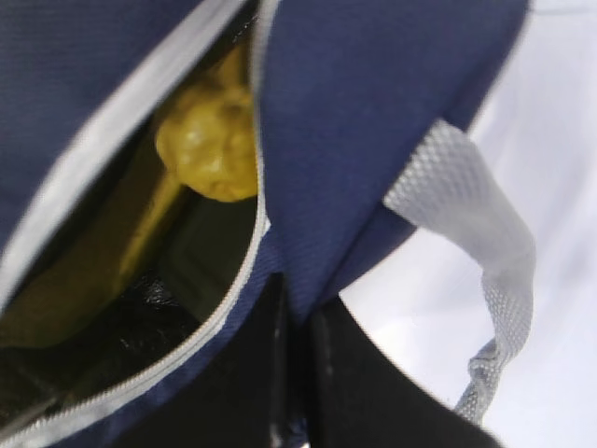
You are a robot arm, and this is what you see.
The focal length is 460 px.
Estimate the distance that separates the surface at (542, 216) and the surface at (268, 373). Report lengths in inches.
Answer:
The vector from the surface at (542, 216) to the surface at (268, 373) has a length of 10.8 inches.
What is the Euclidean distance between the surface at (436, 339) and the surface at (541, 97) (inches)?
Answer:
The distance from the surface at (436, 339) to the surface at (541, 97) is 6.8 inches.
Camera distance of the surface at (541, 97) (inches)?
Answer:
The surface at (541, 97) is at a depth of 11.7 inches.
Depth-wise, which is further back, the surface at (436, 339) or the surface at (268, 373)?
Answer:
Seen from the camera, of the surface at (436, 339) and the surface at (268, 373) the further one is the surface at (436, 339).
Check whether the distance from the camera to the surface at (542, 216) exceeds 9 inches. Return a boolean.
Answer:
True
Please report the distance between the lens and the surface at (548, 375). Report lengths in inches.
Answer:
Looking through the camera, the surface at (548, 375) is about 11.7 inches away.
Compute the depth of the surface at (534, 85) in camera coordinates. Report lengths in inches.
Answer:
Seen from the camera, the surface at (534, 85) lies at a depth of 11.8 inches.
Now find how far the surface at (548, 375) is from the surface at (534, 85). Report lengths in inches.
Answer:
Going straight from the surface at (534, 85) to the surface at (548, 375) covers 7.4 inches.
